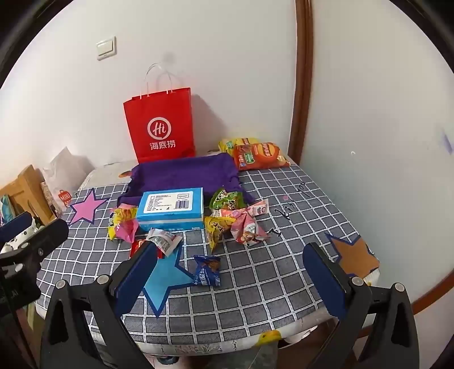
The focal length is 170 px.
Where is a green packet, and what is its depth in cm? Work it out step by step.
Pixel: (226, 200)
Edge pixels: (211, 198), (243, 198)
Span in the image = 243 - 211 = 32 px
Actual span: about 7.6 cm
Depth = focal length * actual span / span in the image = 170 * 7.6 / 32 = 40.4 cm
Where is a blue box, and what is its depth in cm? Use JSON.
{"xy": [169, 209], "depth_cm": 36.6}
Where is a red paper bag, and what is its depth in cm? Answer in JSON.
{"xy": [159, 118], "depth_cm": 50.9}
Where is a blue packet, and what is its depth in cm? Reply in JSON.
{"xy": [207, 272], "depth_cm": 29.0}
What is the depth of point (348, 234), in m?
0.363
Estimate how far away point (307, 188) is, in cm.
52.2
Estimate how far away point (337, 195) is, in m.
0.595
